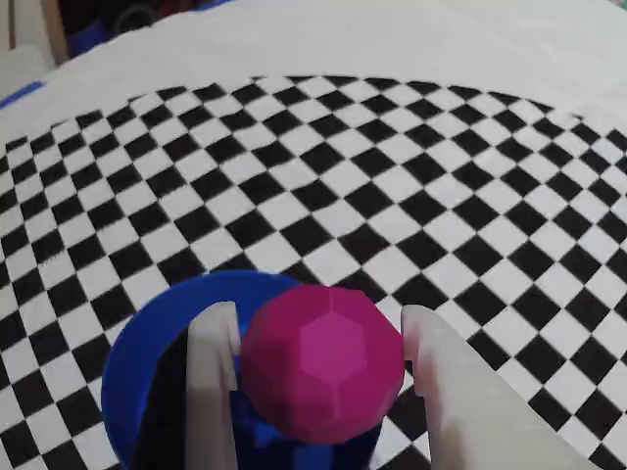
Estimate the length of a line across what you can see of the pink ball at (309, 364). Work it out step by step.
True span: about 3.7 cm
Edges: (241, 364), (403, 364)
Span in pixels = 403 - 241 = 162 px
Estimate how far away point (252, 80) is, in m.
0.360
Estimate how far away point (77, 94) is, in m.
0.357
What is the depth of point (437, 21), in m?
0.432
